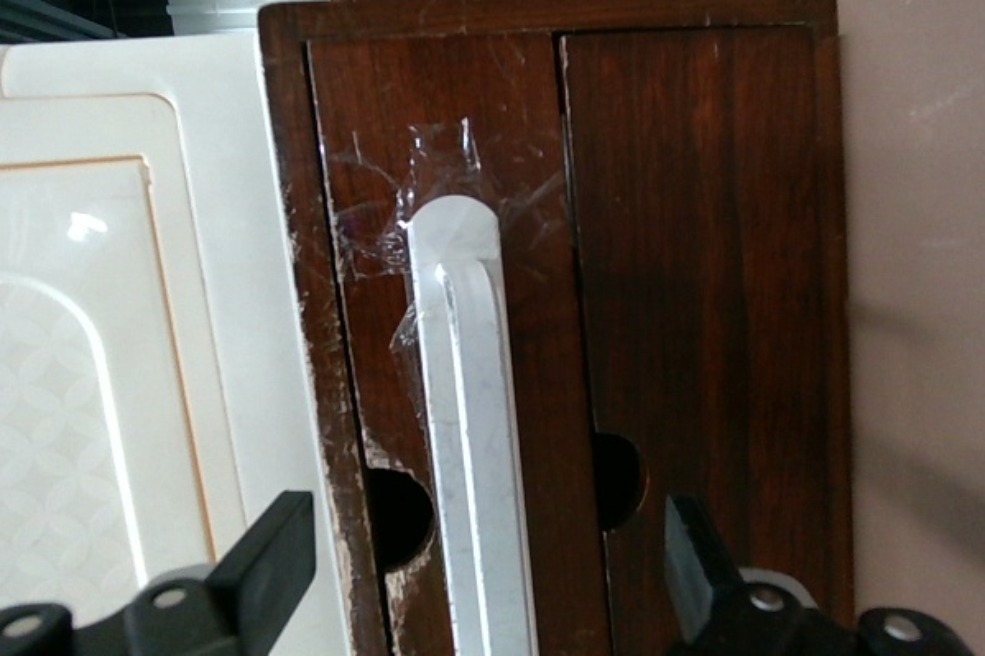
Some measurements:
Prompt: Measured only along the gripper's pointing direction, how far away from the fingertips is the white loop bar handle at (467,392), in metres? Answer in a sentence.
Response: The white loop bar handle at (467,392) lies ahead of the gripper tips, along the gripper axis, by 0.026 m.

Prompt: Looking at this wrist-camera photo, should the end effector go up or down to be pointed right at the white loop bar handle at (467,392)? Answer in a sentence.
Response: In image space, the end effector points at the white loop bar handle at (467,392) after moving up.

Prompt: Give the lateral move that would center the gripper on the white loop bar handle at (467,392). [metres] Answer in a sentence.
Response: The left/right displacement of the white loop bar handle at (467,392) relative to the tool tip is 0.006 m left.

